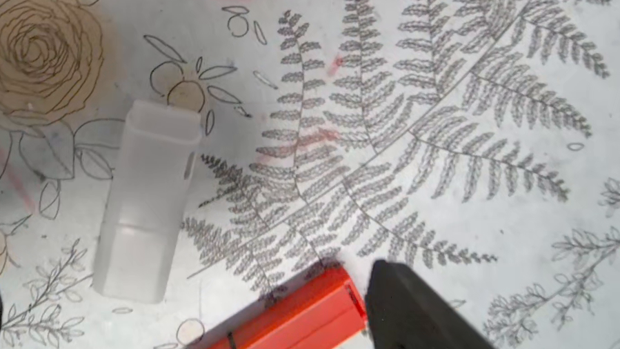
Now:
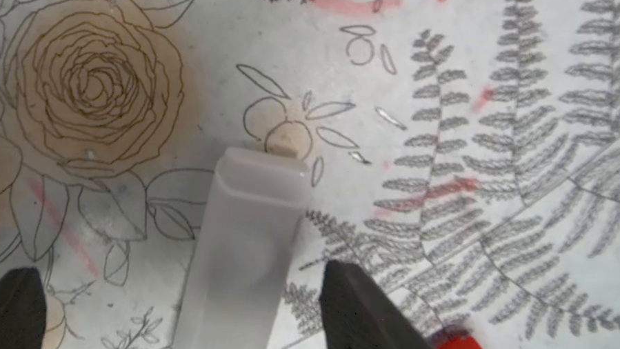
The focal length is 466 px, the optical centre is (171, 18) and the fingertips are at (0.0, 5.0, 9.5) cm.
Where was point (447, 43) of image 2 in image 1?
[304, 20]
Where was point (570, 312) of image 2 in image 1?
[422, 247]
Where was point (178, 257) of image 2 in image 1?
[99, 194]
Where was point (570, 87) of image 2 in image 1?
[401, 57]
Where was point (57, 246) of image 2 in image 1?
[1, 183]
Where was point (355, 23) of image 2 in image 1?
[233, 4]
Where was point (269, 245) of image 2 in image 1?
[173, 185]
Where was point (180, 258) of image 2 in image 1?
[101, 195]
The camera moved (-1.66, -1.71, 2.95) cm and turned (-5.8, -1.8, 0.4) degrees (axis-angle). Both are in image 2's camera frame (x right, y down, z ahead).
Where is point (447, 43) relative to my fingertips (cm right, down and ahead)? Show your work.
In image 1: (304, 20)
Lens distortion: small
Without the rotation = (304, 20) rotated by (5.8, 1.8, -0.4) degrees = (321, -29)
Parallax in x = 321 - 447 = -126 px
Pixels from centre = 321 - 171 = 150 px
Depth = (focal length * move right - pixels from centre * move ahead) / parallax = (466 * (-1.66) - 150 * 2.95) / (-126) = (-773.56 - 442.5) / (-126) = -1216.06 / (-126) = 9.7 cm
Right of the camera = (x - centre x) * depth / focal length = (447 - 171) * 9.7 / 466 = 5.7 cm
Down from the camera = (y - centre y) * depth / focal length = (43 - 18) * 9.7 / 466 = 0.5 cm
From the fingertips = (right, down, depth) - fingertips = (5.7, 0.5, 9.7) - (0.0, 5.0, 9.5) = (5.7, -4.5, 0.2) cm
Between the fingers? no
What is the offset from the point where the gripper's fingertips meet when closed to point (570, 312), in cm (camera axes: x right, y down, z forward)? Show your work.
In image 1: (422, 247)
Lens distortion: small
Without the rotation = (422, 247) rotated by (5.8, 1.8, -0.4) degrees = (431, 193)
Parallax in x = 431 - 570 = -139 px
Pixels from centre = 431 - 171 = 260 px
Depth = (focal length * move right - pixels from centre * move ahead) / parallax = (466 * (-1.66) - 260 * 2.95) / (-139) = (-773.56 - 767) / (-139) = -1540.56 / (-139) = 11.1 cm
Right of the camera ≈ 9.5 cm
Down from the camera ≈ 6.6 cm
From the fingertips = (right, down, depth) - fingertips = (9.5, 6.6, 11.1) - (0.0, 5.0, 9.5) = (9.5, 1.6, 1.6) cm
Between the fingers? no
